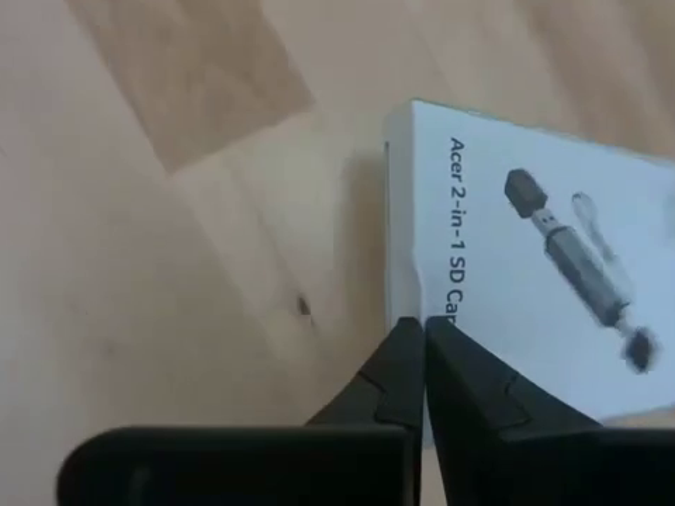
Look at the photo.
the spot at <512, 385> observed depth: 6.8 cm
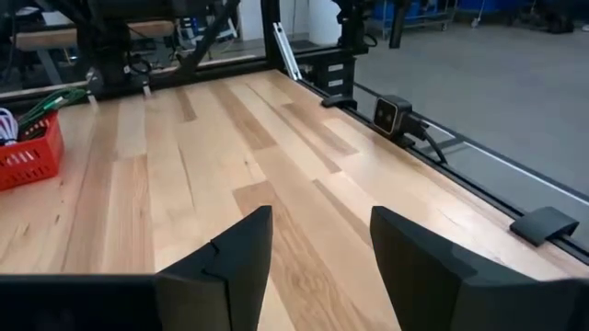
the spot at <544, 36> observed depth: 431.3 cm
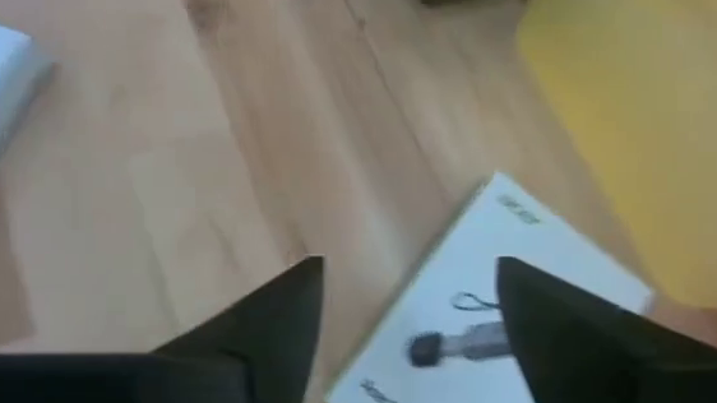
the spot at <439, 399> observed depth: 14.6 cm
